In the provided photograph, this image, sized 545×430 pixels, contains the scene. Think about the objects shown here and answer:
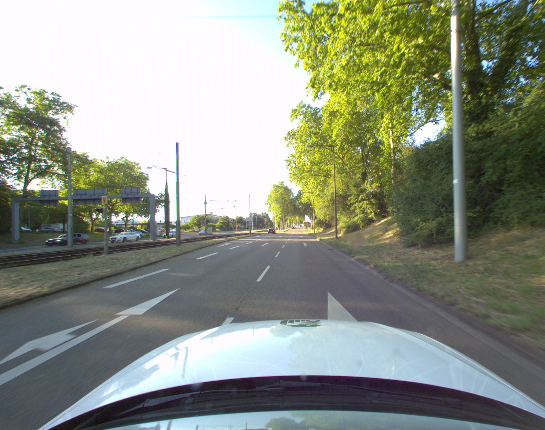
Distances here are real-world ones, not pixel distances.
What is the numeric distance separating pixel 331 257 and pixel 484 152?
25.0 feet

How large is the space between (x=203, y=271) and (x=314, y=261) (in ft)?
15.6

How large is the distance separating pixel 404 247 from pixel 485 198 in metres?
3.97

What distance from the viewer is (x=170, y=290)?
6.58 meters

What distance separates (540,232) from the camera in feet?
21.1

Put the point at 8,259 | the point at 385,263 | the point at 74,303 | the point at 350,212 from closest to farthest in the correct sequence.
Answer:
1. the point at 74,303
2. the point at 385,263
3. the point at 8,259
4. the point at 350,212

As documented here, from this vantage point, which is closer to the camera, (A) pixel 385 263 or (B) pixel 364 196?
(A) pixel 385 263

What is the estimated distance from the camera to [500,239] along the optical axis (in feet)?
23.8

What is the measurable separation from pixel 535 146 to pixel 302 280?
9.36m

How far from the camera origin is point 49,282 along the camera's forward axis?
24.6ft

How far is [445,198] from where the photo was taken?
896 cm

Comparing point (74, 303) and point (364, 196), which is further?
point (364, 196)

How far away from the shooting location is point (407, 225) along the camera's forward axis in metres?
11.8

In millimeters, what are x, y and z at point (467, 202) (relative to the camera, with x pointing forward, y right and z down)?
(8321, 7132, -473)

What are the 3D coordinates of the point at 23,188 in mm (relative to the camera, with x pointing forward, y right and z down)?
(38618, -34696, -3552)

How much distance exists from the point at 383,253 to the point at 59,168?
45.2 meters

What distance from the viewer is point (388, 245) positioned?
13.3 meters

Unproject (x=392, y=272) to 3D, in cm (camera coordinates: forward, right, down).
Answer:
(687, 356, 168)

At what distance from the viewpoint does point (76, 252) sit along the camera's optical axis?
64.3 ft

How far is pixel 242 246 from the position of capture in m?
22.1

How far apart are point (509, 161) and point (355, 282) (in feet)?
24.9

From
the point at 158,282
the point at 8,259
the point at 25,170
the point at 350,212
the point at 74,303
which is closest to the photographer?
the point at 74,303
